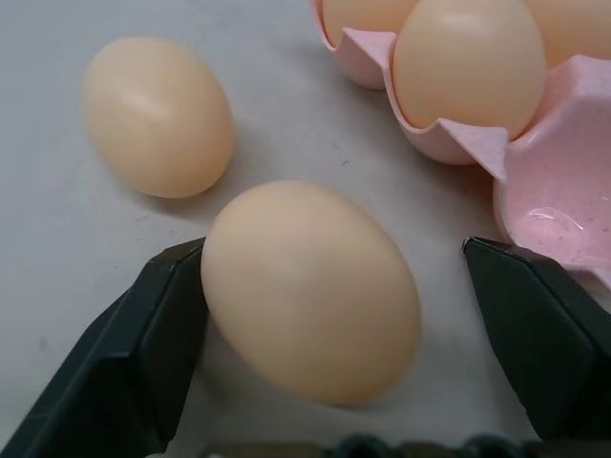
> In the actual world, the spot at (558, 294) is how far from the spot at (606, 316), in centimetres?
Close to 0.7 cm.
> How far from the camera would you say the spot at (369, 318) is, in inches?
The spot at (369, 318) sits about 2.7 in away.
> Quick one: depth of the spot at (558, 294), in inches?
I'd estimate 2.6 in.
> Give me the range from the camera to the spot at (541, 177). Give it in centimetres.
10.3 cm or so.
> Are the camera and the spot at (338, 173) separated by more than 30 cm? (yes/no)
no
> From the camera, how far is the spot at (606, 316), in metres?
Around 0.062 m.
